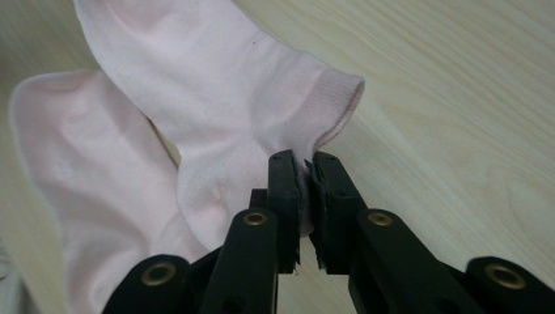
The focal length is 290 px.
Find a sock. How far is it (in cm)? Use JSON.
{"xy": [101, 170], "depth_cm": 18.3}
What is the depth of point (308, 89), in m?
0.112
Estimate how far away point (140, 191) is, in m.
0.178
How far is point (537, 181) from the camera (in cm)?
16.8
